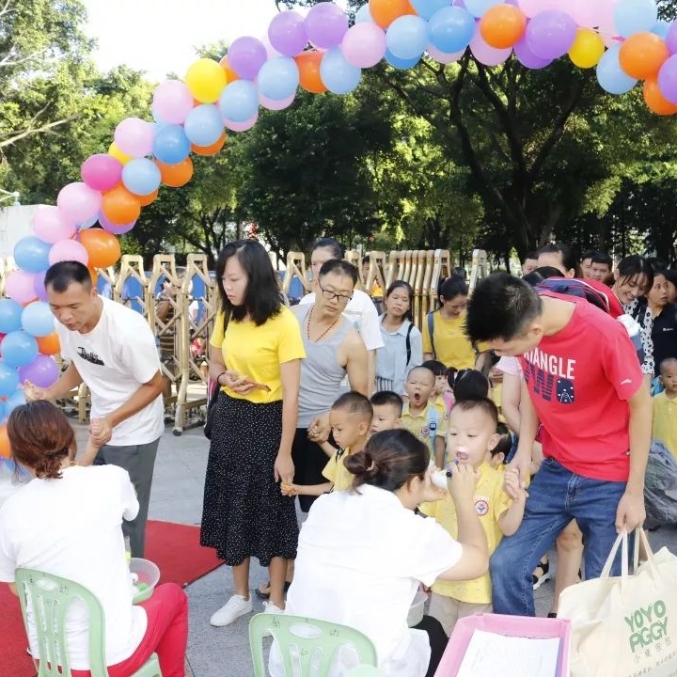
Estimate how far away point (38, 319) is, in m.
5.020
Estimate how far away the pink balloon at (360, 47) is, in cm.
441.4
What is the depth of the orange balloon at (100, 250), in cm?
500.4
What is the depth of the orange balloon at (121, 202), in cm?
493.4
